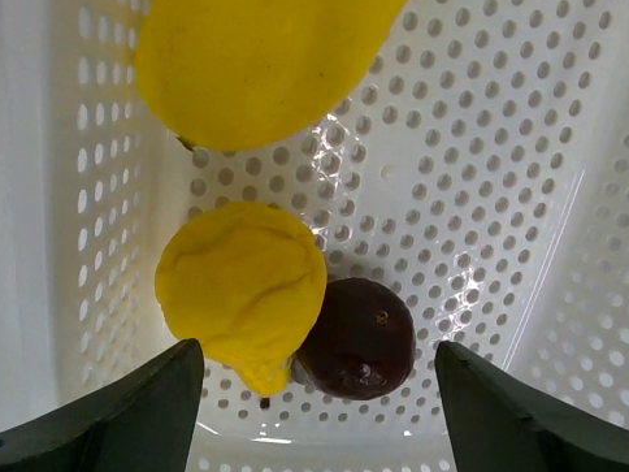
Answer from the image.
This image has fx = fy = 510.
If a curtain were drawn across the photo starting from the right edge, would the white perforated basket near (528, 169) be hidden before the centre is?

yes

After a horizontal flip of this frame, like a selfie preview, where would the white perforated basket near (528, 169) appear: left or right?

left

